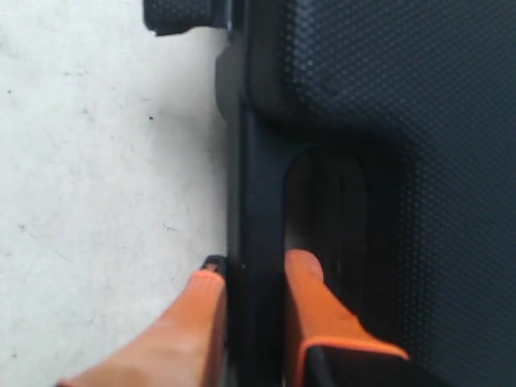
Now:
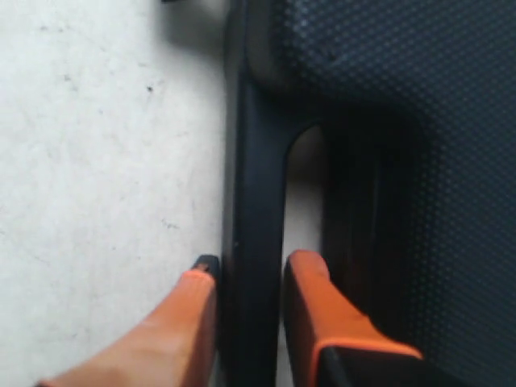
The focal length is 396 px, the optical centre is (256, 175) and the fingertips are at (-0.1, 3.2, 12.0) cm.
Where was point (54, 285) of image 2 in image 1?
[75, 278]
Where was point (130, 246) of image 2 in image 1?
[136, 245]
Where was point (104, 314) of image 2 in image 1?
[116, 302]
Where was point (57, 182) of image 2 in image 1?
[77, 194]
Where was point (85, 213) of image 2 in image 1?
[100, 218]
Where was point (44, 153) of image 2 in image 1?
[67, 171]
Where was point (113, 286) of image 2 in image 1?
[123, 279]
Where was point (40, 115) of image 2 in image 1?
[64, 141]
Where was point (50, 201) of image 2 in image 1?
[72, 210]
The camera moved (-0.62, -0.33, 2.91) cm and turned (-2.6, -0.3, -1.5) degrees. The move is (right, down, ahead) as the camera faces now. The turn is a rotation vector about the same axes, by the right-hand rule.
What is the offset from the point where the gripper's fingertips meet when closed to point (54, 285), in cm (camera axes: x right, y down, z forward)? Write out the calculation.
In image 1: (75, 278)
Lens distortion: small
Corrected for the turn = (75, 278) rotated by (2.6, 0.3, 1.5) degrees = (77, 254)
Disparity in y = 254 - 285 = -31 px
Pixels from centre = 254 - 175 = 79 px
Depth = (focal length * move down - pixels from centre * move ahead) / disparity = (396 * (-0.33) - 79 * 2.91) / (-31) = (-130.68 - 229.89) / (-31) = -360.57 / (-31) = 11.6 cm
Right of the camera = (x - centre x) * depth / focal length = (54 - 256) * 11.6 / 396 = -5.9 cm
Down from the camera = (y - centre y) * depth / focal length = (285 - 175) * 11.6 / 396 = 3.2 cm
Offset = (right, down, depth) - fingertips = (-5.9, 3.2, 11.6) - (-0.1, 3.2, 12.0) = (-5.8, 0.0, -0.4) cm
Between the fingers? no
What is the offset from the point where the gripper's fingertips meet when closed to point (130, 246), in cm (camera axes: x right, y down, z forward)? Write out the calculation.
In image 1: (136, 245)
Lens distortion: small
Corrected for the turn = (136, 245) rotated by (2.6, 0.3, 1.5) degrees = (138, 223)
Disparity in y = 223 - 246 = -23 px
Pixels from centre = 223 - 175 = 48 px
Depth = (focal length * move down - pixels from centre * move ahead) / disparity = (396 * (-0.33) - 48 * 2.91) / (-23) = (-130.68 - 139.68) / (-23) = -270.36 / (-23) = 11.8 cm
Right of the camera = (x - centre x) * depth / focal length = (130 - 256) * 11.8 / 396 = -3.8 cm
Down from the camera = (y - centre y) * depth / focal length = (246 - 175) * 11.8 / 396 = 2.1 cm
Offset = (right, down, depth) - fingertips = (-3.8, 2.1, 11.8) - (-0.1, 3.2, 12.0) = (-3.7, -1.1, -0.2) cm
Between the fingers? maybe
